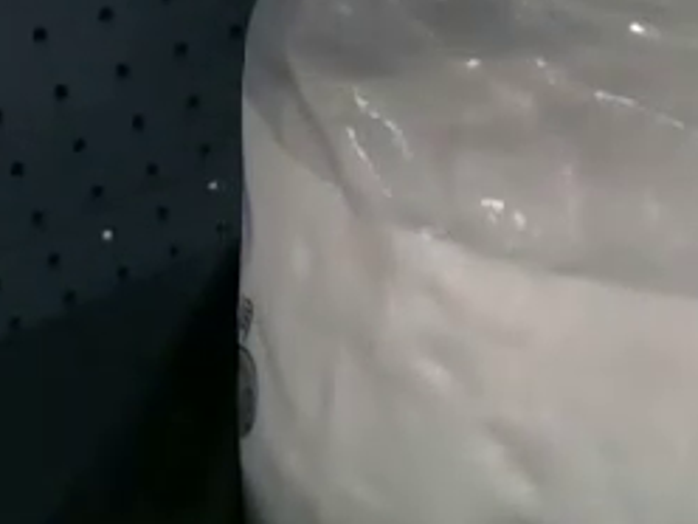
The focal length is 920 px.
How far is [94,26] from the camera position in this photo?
0.367 m

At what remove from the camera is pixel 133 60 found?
383 millimetres

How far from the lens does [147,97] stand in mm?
398

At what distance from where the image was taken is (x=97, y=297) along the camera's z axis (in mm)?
445

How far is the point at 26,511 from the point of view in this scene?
0.375 meters

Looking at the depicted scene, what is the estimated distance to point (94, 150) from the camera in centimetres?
39.9

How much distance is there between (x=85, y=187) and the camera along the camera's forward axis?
1.335ft

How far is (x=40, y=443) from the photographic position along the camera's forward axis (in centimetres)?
39.6

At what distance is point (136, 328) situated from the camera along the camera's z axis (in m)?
0.433
